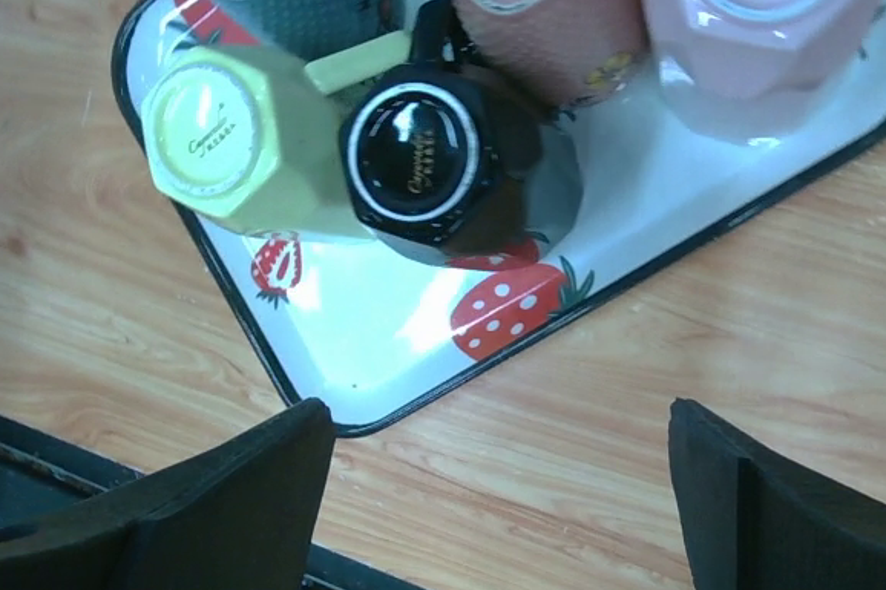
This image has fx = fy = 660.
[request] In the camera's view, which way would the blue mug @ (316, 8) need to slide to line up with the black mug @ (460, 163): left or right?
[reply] right
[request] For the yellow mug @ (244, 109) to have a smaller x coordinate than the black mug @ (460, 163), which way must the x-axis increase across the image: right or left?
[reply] right
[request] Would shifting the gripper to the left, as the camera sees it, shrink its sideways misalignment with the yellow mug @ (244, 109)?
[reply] yes
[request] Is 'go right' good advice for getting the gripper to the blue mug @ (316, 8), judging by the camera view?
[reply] no
